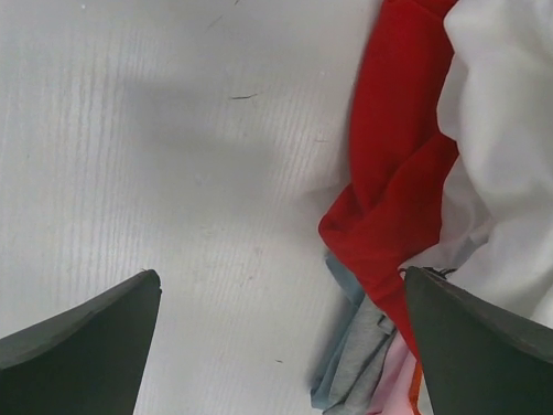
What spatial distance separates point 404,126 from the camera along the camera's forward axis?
0.771 ft

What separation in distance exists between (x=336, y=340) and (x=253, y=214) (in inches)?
4.33

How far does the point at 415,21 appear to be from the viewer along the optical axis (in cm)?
21.9

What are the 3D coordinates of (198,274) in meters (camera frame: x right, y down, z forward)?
(-0.047, 0.040, 0.259)

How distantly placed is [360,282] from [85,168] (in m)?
0.162

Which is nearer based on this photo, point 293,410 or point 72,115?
point 72,115

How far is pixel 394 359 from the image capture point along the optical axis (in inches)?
10.08

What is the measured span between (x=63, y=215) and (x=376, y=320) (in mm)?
190

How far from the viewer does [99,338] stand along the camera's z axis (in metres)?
0.103

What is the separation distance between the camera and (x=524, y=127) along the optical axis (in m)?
0.174

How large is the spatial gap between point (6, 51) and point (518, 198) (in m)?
0.236

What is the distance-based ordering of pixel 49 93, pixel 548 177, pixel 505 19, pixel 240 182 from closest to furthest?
pixel 548 177
pixel 505 19
pixel 49 93
pixel 240 182

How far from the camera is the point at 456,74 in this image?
196 mm

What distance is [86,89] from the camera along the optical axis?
8.59 inches

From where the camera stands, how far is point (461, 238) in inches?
8.59

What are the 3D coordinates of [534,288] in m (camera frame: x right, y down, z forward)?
(0.093, 0.029, 0.151)

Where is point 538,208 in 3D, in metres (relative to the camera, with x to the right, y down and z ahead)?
(0.097, 0.000, 0.157)

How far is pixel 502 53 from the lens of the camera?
0.180 metres

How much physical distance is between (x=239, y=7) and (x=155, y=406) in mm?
249

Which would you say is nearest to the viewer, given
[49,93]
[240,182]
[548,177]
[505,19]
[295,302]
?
[548,177]

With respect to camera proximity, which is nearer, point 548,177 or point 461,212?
point 548,177

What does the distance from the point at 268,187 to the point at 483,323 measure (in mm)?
172

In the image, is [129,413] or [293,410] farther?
[293,410]
